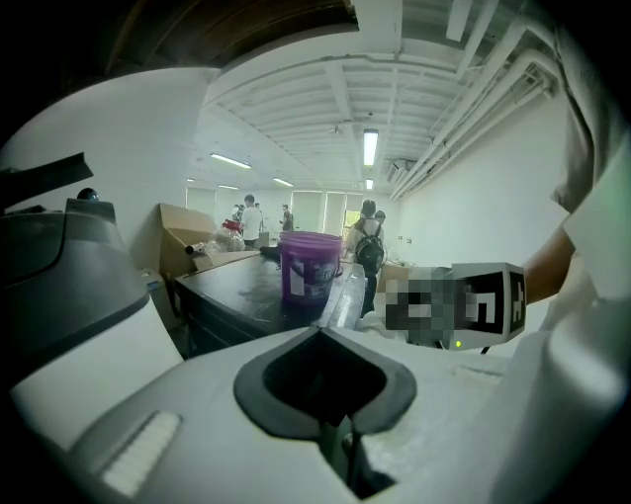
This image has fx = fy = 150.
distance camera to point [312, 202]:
4.5 metres
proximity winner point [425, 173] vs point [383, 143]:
point [383, 143]
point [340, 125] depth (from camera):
1.6 metres
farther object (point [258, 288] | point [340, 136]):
point [340, 136]
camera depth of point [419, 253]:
2.7 metres
